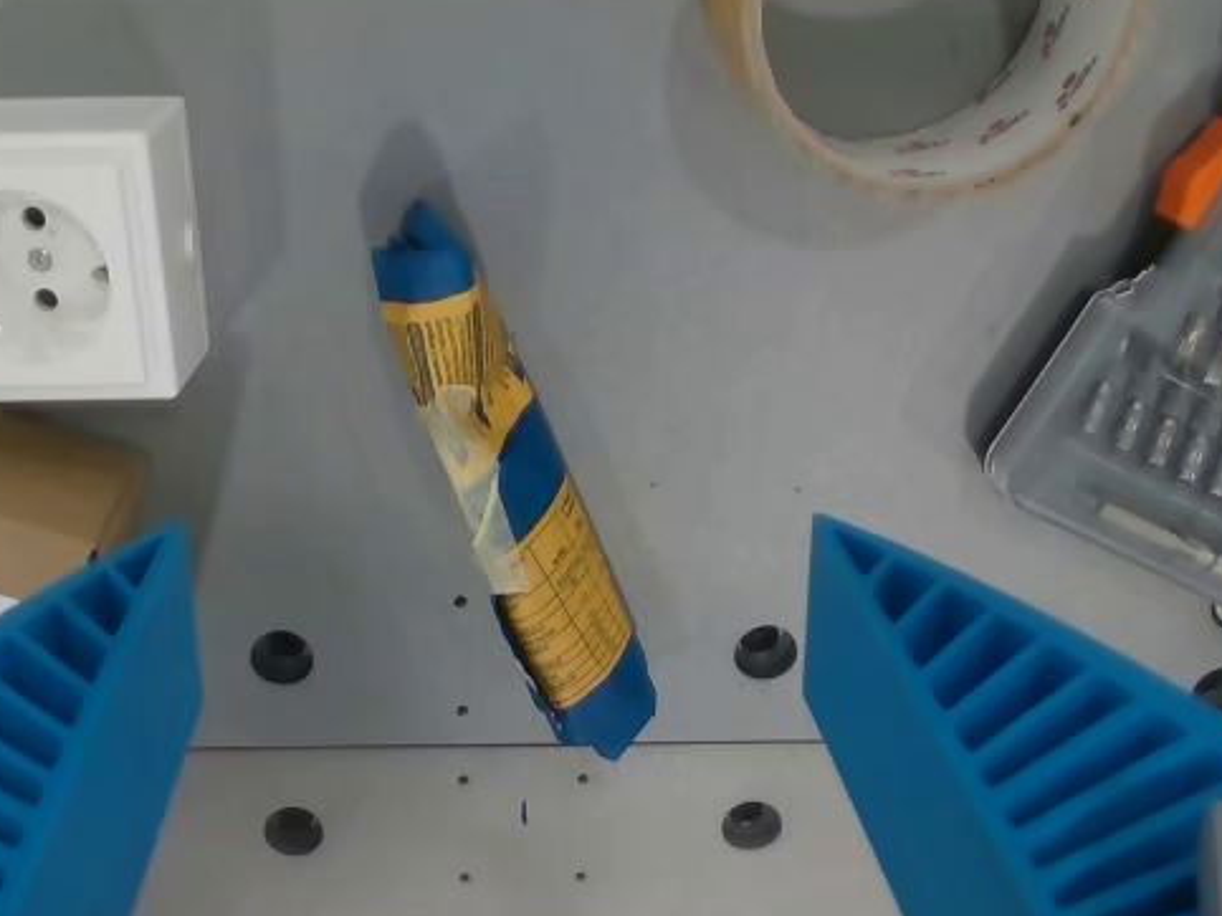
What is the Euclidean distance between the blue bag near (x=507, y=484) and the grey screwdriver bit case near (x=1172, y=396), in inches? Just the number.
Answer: 6.7
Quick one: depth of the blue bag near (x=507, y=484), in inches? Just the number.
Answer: 15.1
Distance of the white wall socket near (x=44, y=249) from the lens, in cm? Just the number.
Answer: 35.9
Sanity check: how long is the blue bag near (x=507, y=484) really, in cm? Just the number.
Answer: 15.1
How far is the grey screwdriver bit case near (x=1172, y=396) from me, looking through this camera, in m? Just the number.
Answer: 0.391
